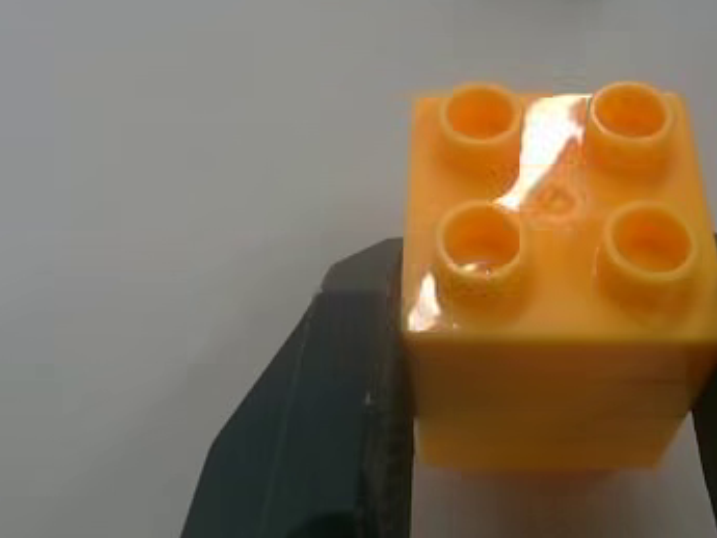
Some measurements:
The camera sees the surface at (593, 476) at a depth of 10.1 cm.
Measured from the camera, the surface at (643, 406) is 8.6 cm away.
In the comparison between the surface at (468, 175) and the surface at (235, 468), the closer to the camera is the surface at (235, 468).
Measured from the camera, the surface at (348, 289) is 8.3 cm away.
